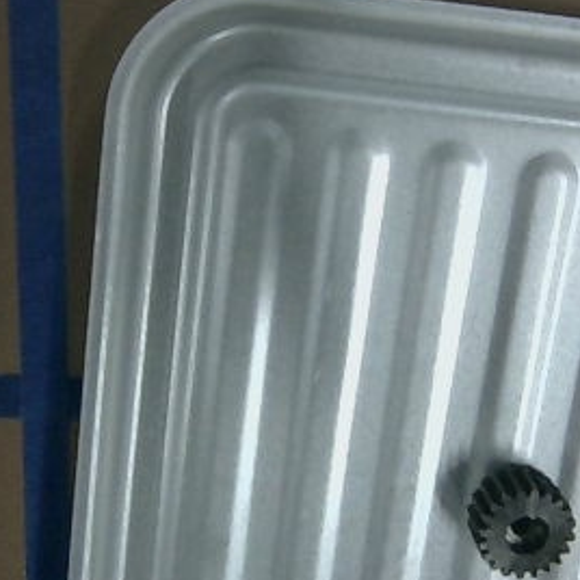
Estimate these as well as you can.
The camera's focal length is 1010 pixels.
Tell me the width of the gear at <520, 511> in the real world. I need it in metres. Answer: 0.021
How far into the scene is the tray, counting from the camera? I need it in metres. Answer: 0.211
